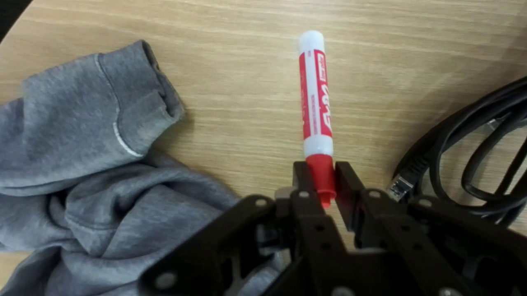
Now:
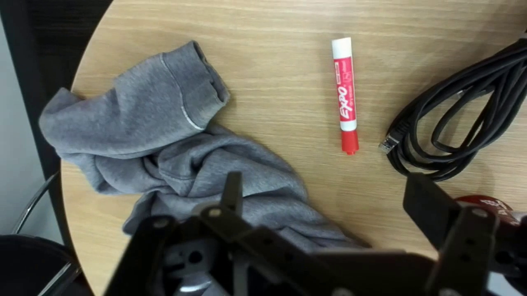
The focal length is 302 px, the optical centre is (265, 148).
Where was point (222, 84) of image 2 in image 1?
[177, 99]
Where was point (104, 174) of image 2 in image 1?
out of view
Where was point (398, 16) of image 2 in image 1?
[407, 25]
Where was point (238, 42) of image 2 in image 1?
[202, 47]
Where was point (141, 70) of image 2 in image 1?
[65, 72]
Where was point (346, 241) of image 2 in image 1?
out of view
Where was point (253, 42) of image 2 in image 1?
[222, 48]
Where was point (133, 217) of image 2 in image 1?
[11, 287]
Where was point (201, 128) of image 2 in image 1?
[137, 154]
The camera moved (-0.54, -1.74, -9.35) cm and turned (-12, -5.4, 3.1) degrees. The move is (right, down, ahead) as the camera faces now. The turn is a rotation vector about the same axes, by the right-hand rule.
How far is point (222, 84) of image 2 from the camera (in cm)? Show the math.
Match in image 1: (177, 99)
Lens distortion: small
With the camera's turn undone = (177, 99) rotated by (12, 5.4, -3.1) degrees = (199, 37)
Parallax in y = 37 - 84 = -47 px
Pixels from centre = 37 - 148 = -111 px
Depth = (focal length * move down - pixels from centre * move ahead) / parallax = (302 * (-1.74) - (-111) * (-9.35)) / (-47) = (-525.48 - 1037.85) / (-47) = -1563.33 / (-47) = 33.3 cm
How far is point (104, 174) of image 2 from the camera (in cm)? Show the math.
Match in image 1: out of view, so can't triangulate
Estimated depth: about 37.1 cm
